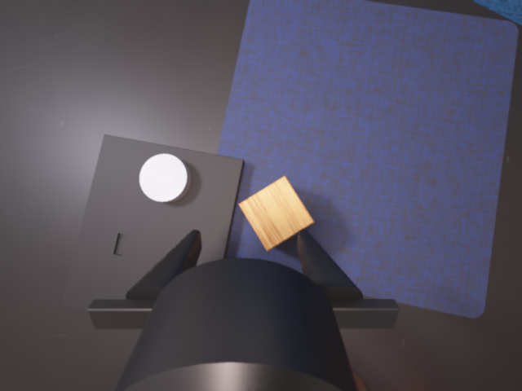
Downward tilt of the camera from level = 84 degrees
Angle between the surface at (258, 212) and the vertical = 90 degrees
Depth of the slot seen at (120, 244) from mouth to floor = 0.3 cm
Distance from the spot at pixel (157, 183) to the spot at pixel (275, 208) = 13.0 cm
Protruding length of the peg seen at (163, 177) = 1.5 cm
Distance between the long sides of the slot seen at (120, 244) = 1.0 cm
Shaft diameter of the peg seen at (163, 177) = 5.1 cm
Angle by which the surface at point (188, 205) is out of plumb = 90 degrees
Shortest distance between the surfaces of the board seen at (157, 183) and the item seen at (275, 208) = 1.0 cm
